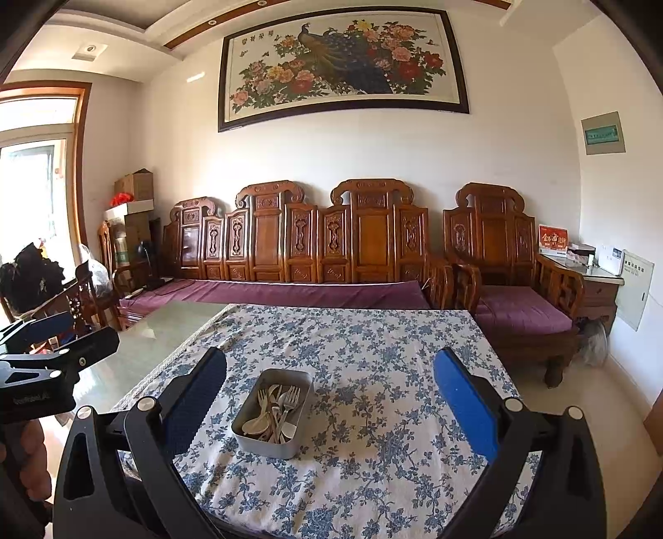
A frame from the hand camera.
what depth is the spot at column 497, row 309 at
1.04 m
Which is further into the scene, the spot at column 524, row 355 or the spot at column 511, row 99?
The spot at column 511, row 99
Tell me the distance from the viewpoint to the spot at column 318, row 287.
1.55 m
